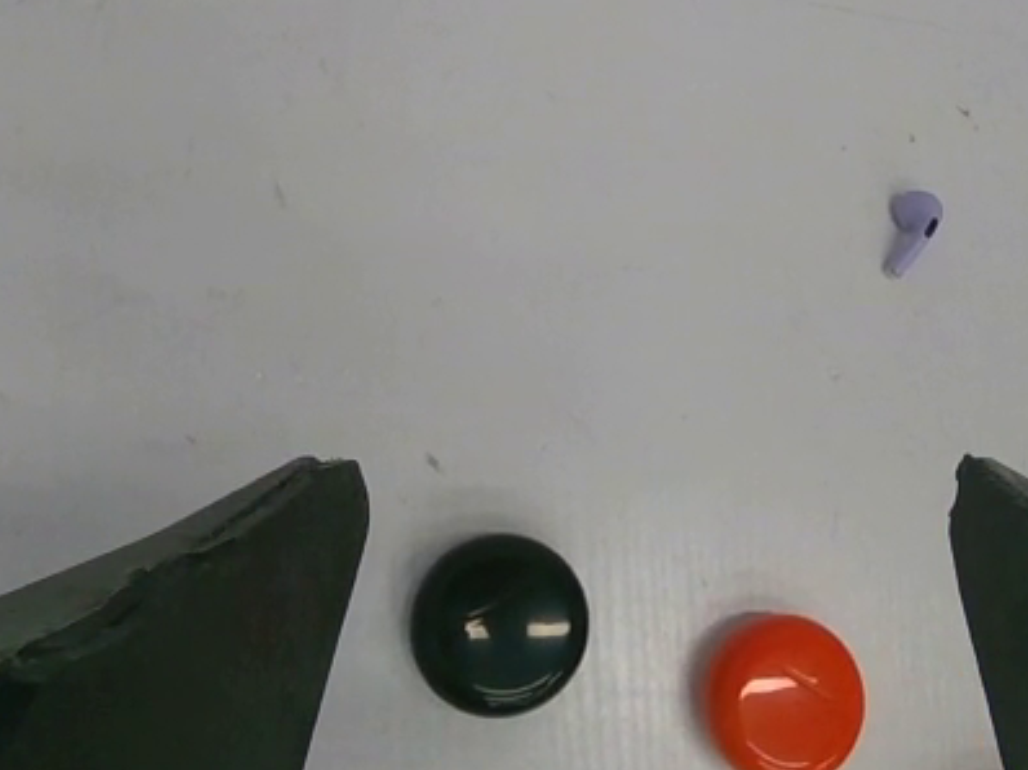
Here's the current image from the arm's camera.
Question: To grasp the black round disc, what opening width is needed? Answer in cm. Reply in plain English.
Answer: A grasp on the black round disc requires a jaw opening of about 4.7 centimetres.

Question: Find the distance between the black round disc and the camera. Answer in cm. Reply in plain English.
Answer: The black round disc has a depth from the camera of 27.1 centimetres.

